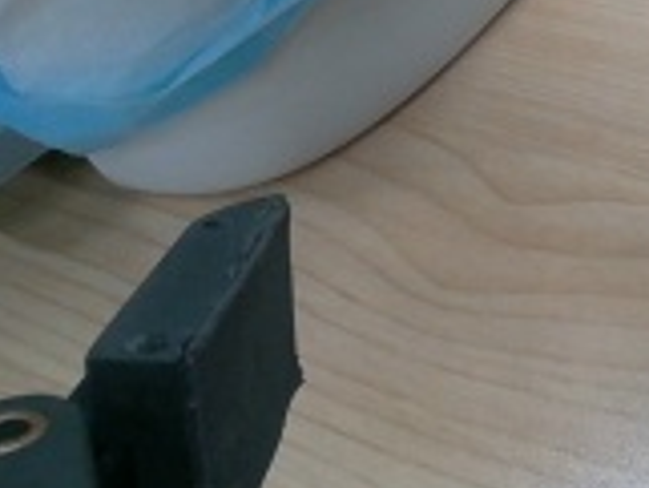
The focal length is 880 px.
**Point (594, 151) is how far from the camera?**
18.5 centimeters

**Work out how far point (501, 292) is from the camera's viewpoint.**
16.9 centimeters

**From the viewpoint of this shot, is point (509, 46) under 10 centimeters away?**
No

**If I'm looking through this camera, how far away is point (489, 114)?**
19.9 centimeters

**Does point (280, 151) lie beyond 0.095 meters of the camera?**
Yes

